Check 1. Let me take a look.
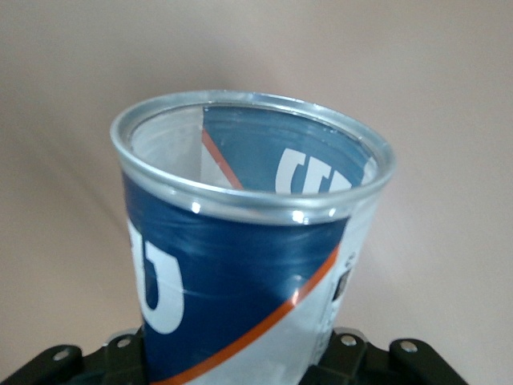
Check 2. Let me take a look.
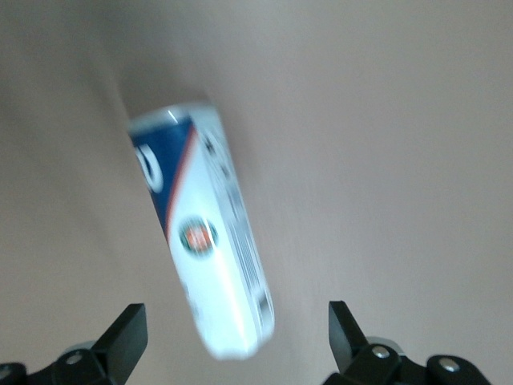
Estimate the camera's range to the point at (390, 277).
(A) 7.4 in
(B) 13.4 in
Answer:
B
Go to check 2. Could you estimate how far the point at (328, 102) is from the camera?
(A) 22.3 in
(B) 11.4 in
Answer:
B
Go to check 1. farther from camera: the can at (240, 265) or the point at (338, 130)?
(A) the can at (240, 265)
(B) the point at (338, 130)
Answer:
B
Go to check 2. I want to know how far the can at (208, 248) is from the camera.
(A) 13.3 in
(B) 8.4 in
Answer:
B
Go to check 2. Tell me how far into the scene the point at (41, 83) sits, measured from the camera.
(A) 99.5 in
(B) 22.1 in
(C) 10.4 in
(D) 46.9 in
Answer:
C
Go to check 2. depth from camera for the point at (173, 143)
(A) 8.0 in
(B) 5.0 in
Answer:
A
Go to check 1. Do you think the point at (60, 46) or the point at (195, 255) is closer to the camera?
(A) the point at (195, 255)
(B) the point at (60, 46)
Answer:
A
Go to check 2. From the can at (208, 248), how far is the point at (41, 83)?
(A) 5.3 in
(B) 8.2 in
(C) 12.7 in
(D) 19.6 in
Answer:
B
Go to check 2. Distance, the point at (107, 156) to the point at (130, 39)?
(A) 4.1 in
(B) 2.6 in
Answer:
A
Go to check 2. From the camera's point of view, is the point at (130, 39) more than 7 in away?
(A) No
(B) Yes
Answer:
B
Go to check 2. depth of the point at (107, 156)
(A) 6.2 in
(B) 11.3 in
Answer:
B
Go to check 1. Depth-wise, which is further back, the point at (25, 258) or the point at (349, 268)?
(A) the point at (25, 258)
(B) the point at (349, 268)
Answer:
A
